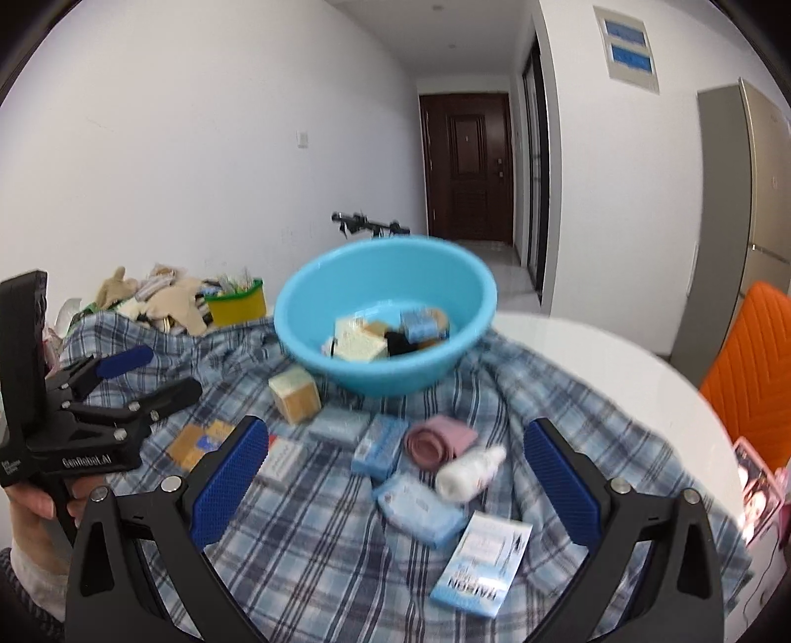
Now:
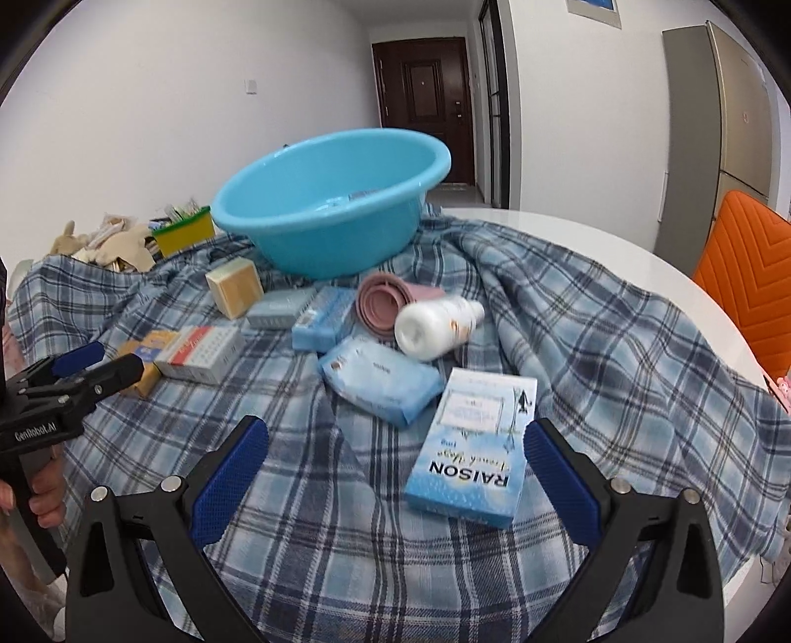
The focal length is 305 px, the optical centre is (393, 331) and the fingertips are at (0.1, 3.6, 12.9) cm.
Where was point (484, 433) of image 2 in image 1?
[487, 563]
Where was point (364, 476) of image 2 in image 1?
[403, 580]
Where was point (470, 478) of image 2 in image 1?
[473, 592]
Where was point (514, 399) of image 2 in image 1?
[512, 540]
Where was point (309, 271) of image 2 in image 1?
[361, 388]
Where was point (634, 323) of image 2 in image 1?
[627, 464]
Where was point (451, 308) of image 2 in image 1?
[479, 469]
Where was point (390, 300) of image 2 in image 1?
[433, 448]
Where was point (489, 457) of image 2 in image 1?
[487, 581]
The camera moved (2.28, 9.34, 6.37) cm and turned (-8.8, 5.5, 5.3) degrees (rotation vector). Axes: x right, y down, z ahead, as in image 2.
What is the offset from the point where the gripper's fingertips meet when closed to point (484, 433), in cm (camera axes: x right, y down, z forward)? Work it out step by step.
Same point in image 1: (487, 563)
Lens distortion: too large to triangulate
Estimated depth: about 15.0 cm
Right of the camera: about 4.8 cm
Down from the camera: about 5.4 cm
From the fingertips = (right, down, depth) - fingertips = (4.8, 5.4, 15.0) - (0.1, 3.6, 12.9) = (4.7, 1.8, 2.1) cm
Between the fingers? no
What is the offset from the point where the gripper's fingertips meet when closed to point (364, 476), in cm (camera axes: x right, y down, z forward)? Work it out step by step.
Same point in image 1: (403, 580)
Lens distortion: too large to triangulate
Estimated depth: about 15.2 cm
Right of the camera: about -1.6 cm
Down from the camera: about 7.9 cm
From the fingertips = (right, down, depth) - fingertips = (-1.6, 7.9, 15.2) - (0.1, 3.6, 12.9) = (-1.7, 4.3, 2.3) cm
Between the fingers? no
